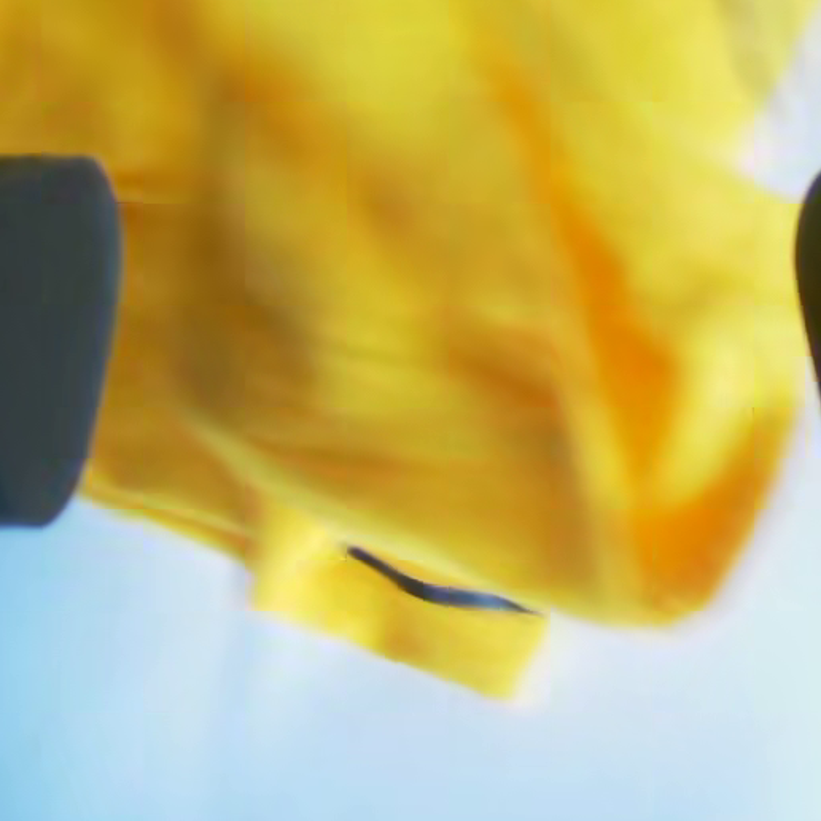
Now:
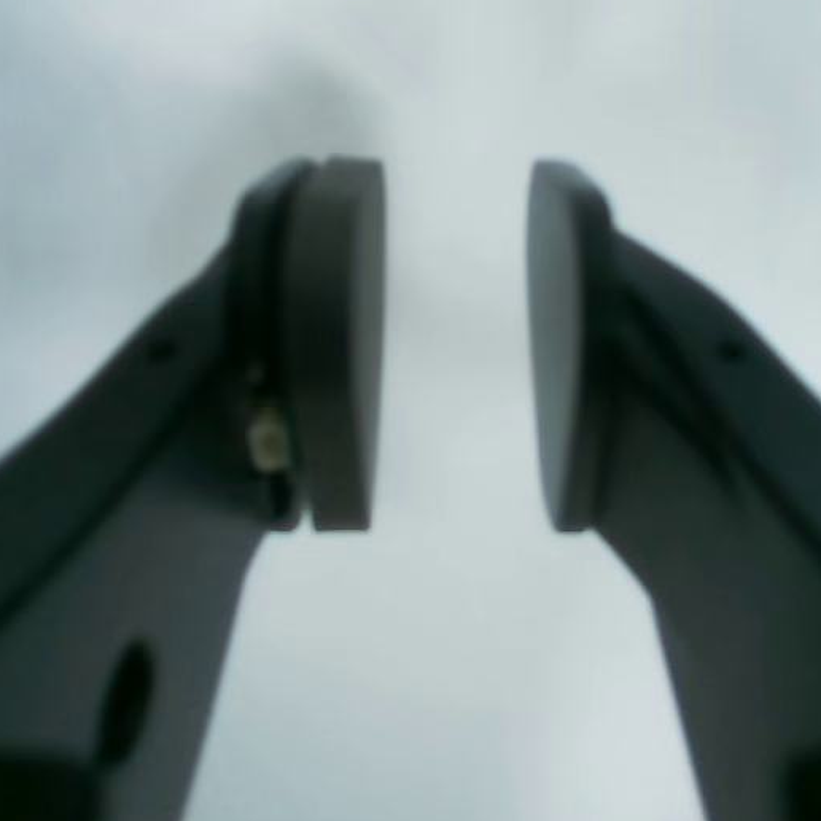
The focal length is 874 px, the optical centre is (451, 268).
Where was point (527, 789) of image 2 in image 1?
out of view
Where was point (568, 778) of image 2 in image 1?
out of view
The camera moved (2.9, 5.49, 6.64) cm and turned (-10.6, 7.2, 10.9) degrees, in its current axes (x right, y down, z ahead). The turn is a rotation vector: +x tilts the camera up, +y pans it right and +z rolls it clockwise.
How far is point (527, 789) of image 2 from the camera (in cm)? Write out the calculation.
In image 1: out of view, so can't triangulate
Depth ~ 20.8 cm
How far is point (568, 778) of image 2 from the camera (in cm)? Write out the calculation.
In image 1: out of view, so can't triangulate
Depth ~ 20.9 cm
